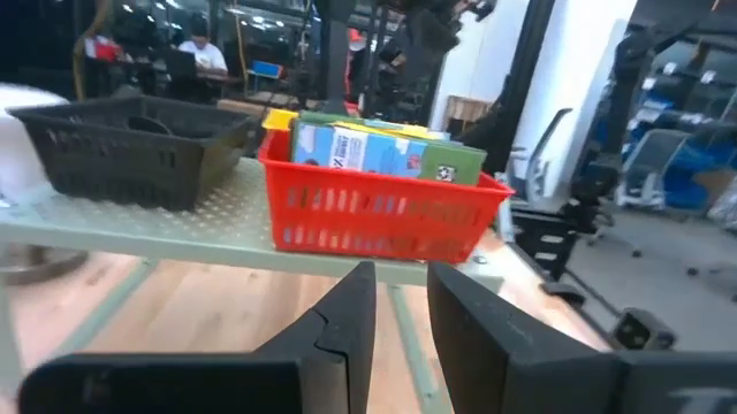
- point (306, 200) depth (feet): 0.7
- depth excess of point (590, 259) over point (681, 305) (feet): 1.8
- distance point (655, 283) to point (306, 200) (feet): 11.8
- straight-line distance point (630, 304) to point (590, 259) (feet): 2.4
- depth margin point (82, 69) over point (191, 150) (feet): 11.9
